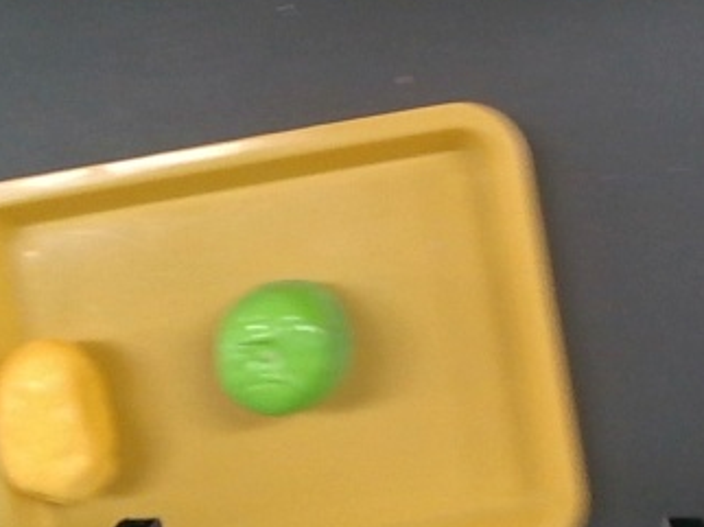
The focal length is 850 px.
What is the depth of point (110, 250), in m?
0.498
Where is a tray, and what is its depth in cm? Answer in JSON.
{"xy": [473, 379], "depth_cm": 50.3}
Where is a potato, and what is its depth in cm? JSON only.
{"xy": [55, 418], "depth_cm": 45.3}
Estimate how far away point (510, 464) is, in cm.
50.3
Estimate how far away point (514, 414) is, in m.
0.503
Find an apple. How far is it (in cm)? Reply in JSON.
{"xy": [287, 348], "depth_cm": 43.5}
